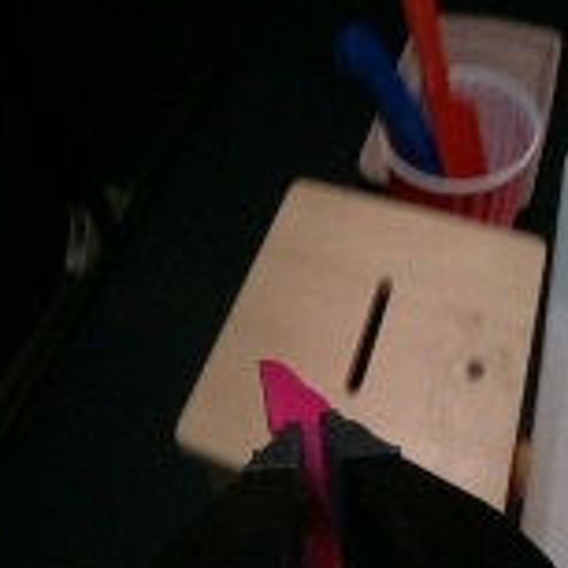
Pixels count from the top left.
**what's the real distance the point at [161, 395] to the point at [224, 232]
In m, please. Just the number.**
0.135

**Please tell me the depth of the point at [391, 454] as seen from the camera. In m, please. Just the number.**
0.111

**Estimate how far the point at [391, 454] lies from the point at [124, 224] in the physical scene. In m, please. Just the number.**
0.456

